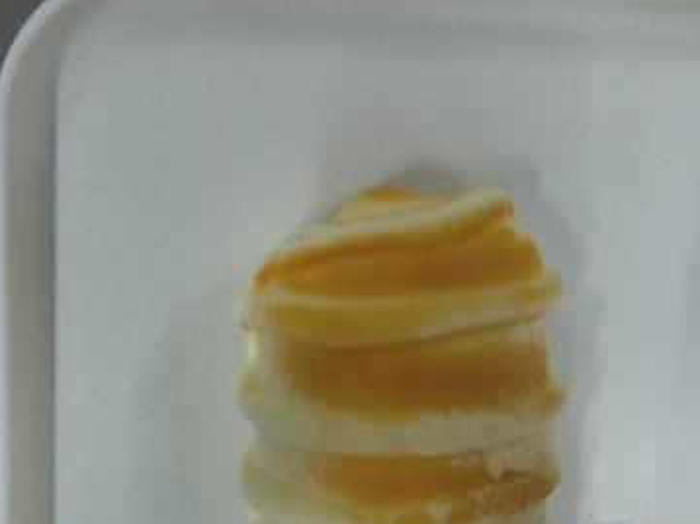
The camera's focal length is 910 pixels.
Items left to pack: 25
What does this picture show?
It shows a golden-brown and cream banded item, resembling a spiral bread roll, on a pale tray.
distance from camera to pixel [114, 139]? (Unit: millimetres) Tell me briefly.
Roughly 190 mm.
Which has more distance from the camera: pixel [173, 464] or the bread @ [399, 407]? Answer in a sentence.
Pixel [173, 464] is deeper.
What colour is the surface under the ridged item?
White or light grey
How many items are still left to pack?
25 items
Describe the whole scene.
A ridged item that looks like a spiral pastry or bread roll lies on a pale, smooth tray with a raised rim and a rounded corner. The item has alternating golden-brown and cream bands, and its lower end runs out of the frame. The rest of the tray in view looks mostly empty, with soft shadows around the item.
